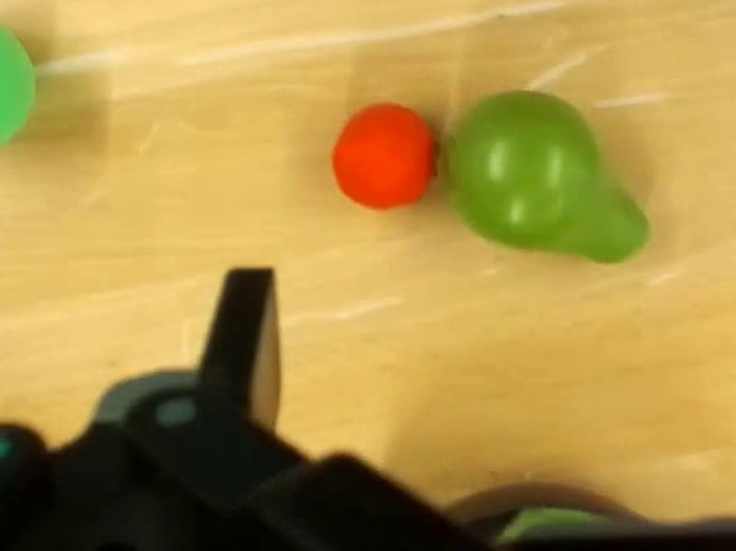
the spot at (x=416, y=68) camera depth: 17.2in
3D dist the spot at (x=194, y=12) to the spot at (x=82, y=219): 4.4in
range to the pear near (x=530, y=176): 15.1in
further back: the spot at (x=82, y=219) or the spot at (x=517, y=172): The spot at (x=82, y=219)
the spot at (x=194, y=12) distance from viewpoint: 17.4in
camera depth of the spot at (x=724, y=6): 16.3in
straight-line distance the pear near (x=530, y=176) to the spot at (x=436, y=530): 12.3in
